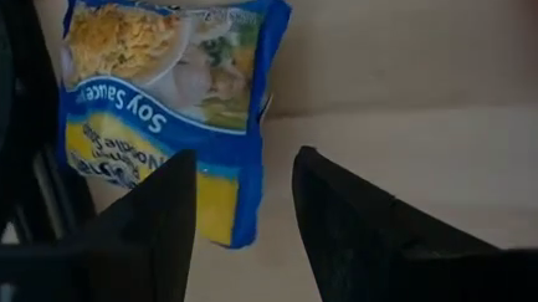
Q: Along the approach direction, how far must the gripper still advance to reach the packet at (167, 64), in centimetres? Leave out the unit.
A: 8
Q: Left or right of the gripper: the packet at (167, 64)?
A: left
